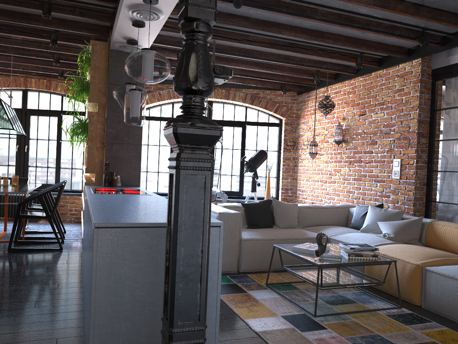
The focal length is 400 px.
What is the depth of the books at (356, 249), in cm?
336.8
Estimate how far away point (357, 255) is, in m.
3.354
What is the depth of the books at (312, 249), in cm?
358.6
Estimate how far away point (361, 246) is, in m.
3.361
